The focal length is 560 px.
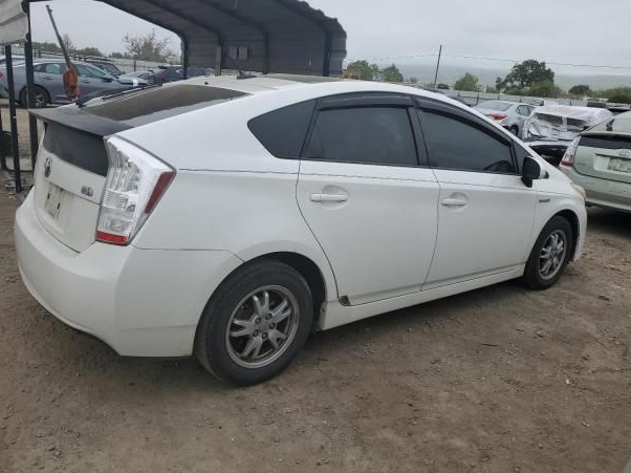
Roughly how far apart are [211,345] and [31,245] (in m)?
1.06

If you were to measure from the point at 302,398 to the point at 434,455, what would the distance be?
0.73 m

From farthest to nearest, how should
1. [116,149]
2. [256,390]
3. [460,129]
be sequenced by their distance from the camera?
[460,129]
[256,390]
[116,149]

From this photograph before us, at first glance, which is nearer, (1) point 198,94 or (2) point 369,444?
(2) point 369,444

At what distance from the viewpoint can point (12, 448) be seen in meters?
2.41

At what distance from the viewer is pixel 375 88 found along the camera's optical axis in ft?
11.1

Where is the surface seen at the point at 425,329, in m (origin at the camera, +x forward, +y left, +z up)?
(3.84, -0.75, -0.64)

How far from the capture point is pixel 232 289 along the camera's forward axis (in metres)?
2.69

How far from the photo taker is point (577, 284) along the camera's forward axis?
196 inches

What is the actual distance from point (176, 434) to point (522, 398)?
6.09 ft

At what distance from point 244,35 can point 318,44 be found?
6.20 ft

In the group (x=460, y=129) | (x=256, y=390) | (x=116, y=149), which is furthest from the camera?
(x=460, y=129)

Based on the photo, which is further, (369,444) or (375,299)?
(375,299)

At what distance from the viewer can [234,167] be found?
8.67 feet

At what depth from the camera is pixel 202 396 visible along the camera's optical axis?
2.87 meters

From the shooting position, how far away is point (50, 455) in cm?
238

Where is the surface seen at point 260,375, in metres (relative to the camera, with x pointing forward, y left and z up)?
(2.96, 0.29, -0.73)

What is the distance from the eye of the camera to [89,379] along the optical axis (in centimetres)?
293

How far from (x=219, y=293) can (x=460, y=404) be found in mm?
1424

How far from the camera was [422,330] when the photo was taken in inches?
150

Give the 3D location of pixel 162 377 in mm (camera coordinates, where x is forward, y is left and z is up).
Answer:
(3015, 815, -751)

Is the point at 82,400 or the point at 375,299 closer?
the point at 82,400

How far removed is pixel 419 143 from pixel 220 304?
165 centimetres
